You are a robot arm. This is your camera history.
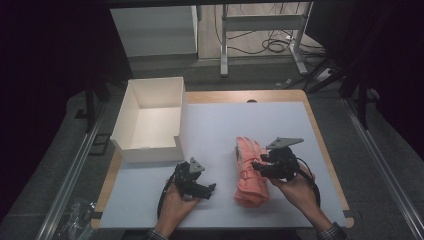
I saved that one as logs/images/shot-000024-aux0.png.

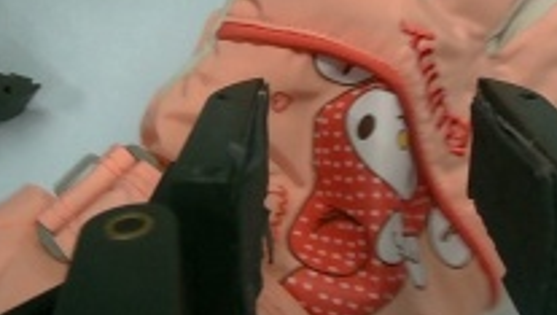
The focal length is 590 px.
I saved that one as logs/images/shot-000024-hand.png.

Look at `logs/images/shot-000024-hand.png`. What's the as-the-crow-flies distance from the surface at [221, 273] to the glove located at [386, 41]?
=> 3.3 inches
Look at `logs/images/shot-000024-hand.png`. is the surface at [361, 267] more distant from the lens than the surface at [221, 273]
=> Yes
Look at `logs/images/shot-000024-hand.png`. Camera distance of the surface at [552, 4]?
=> 6.3 inches
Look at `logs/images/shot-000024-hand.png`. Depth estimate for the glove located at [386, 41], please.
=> 5.5 inches
